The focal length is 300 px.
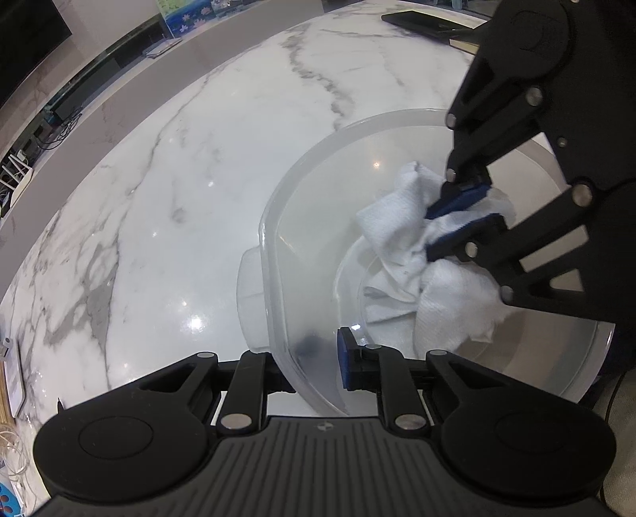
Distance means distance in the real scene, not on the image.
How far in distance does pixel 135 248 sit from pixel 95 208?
0.122 m

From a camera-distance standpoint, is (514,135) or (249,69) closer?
(514,135)

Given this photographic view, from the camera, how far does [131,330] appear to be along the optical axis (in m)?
0.179

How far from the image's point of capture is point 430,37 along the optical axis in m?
0.289

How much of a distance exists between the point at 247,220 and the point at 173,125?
20.8cm

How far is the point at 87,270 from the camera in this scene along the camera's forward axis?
0.219m

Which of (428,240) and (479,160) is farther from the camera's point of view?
(428,240)

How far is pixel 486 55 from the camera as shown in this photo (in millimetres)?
78

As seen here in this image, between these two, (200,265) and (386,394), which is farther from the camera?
(200,265)

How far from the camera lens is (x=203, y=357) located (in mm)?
92

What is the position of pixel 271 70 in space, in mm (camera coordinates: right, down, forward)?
(-64, -238, 303)

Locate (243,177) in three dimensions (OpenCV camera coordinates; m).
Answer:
(-0.062, -0.068, 0.219)

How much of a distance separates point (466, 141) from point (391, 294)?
81 millimetres

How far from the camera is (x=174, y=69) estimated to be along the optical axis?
2.793 feet

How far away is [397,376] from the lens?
0.260 ft

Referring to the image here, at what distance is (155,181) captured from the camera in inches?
9.77

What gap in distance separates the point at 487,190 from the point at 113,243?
288mm

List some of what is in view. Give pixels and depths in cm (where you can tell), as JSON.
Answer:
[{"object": "single white marble countertop", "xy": [179, 198], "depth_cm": 22.6}, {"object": "bowl", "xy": [274, 254]}, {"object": "marble desk", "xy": [179, 179], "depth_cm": 23.9}]
